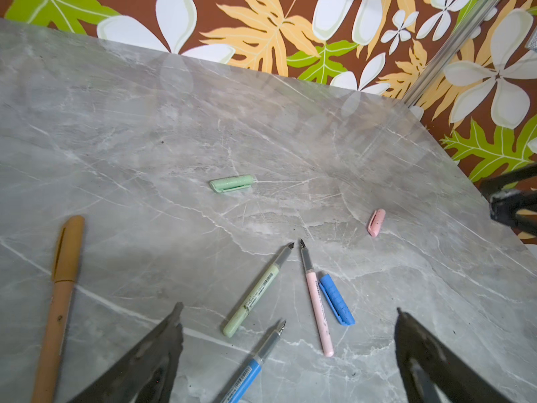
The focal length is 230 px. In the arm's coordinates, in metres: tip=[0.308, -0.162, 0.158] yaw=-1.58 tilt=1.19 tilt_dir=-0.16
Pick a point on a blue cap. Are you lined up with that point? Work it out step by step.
Blue cap: pixel (336, 299)
Where the gripper would land, going straight down: (226, 368)
Error right in the image ≈ 0.115 m
Error up in the image ≈ 0.064 m
Image right, in the arm's axes = (cos(yaw), sin(yaw)) = (cos(-1.58), sin(-1.58)) = (-0.009, -1.000)
Image up, in the arm's axes = (-sin(yaw), cos(yaw)) = (1.000, -0.009)
Move = error right × image right + error up × image up = 0.115 × (-0.009, -1.000) + 0.064 × (1.000, -0.009) = (0.063, -0.116) m
Goal = tip + move = (0.308, -0.162) + (0.063, -0.116) = (0.371, -0.278) m
Distance to move = √(0.063² + (-0.116)²) = 0.132 m
Lined up (within 0.02 m)? 0.132 ≥ 0.02, so no
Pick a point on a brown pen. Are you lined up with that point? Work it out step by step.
Brown pen: pixel (59, 303)
Where the gripper would land, going straight down: (226, 368)
Error right in the image ≈ -0.136 m
Error up in the image ≈ 0.035 m
Image right, in the arm's axes = (cos(yaw), sin(yaw)) = (cos(-1.58), sin(-1.58)) = (-0.009, -1.000)
Image up, in the arm's axes = (-sin(yaw), cos(yaw)) = (1.000, -0.009)
Move = error right × image right + error up × image up = -0.136 × (-0.009, -1.000) + 0.035 × (1.000, -0.009) = (0.036, 0.136) m
Goal = tip + move = (0.308, -0.162) + (0.036, 0.136) = (0.344, -0.026) m
Distance to move = √(0.036² + 0.136²) = 0.141 m
Lined up (within 0.02 m)? 0.141 ≥ 0.02, so no
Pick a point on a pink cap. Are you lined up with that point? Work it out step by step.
Pink cap: pixel (376, 222)
Where the gripper would land, going straight down: (226, 368)
Error right in the image ≈ 0.205 m
Error up in the image ≈ 0.183 m
Image right, in the arm's axes = (cos(yaw), sin(yaw)) = (cos(-1.58), sin(-1.58)) = (-0.009, -1.000)
Image up, in the arm's axes = (-sin(yaw), cos(yaw)) = (1.000, -0.009)
Move = error right × image right + error up × image up = 0.205 × (-0.009, -1.000) + 0.183 × (1.000, -0.009) = (0.181, -0.207) m
Goal = tip + move = (0.308, -0.162) + (0.181, -0.207) = (0.489, -0.369) m
Distance to move = √(0.181² + (-0.207)²) = 0.275 m
Lined up (within 0.02 m)? 0.275 ≥ 0.02, so no
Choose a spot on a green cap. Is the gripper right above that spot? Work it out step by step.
Green cap: pixel (232, 183)
Where the gripper would land, going straight down: (226, 368)
Error right in the image ≈ -0.025 m, ignoring height (the point only appears right of the landing spot because of the viewpoint)
Error up in the image ≈ 0.189 m
Image right, in the arm's axes = (cos(yaw), sin(yaw)) = (cos(-1.58), sin(-1.58)) = (-0.009, -1.000)
Image up, in the arm's axes = (-sin(yaw), cos(yaw)) = (1.000, -0.009)
Move = error right × image right + error up × image up = -0.025 × (-0.009, -1.000) + 0.189 × (1.000, -0.009) = (0.189, 0.023) m
Goal = tip + move = (0.308, -0.162) + (0.189, 0.023) = (0.497, -0.139) m
Distance to move = √(0.189² + 0.023²) = 0.190 m
Lined up (within 0.02 m)? 0.190 ≥ 0.02, so no
